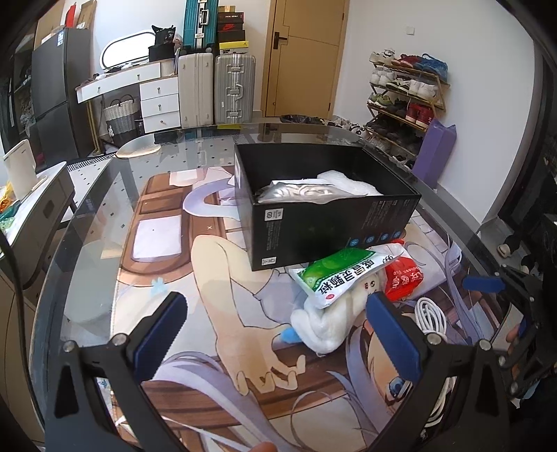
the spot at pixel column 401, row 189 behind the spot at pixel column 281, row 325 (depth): 5.4 cm
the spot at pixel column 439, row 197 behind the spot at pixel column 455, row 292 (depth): 18.4 cm
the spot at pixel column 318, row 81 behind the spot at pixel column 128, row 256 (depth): 190.6 cm
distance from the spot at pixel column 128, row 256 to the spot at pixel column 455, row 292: 37.6 cm
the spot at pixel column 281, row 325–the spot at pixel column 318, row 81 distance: 274.0 cm
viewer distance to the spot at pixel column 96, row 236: 19.8 cm
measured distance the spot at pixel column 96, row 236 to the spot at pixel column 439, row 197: 61.4 cm
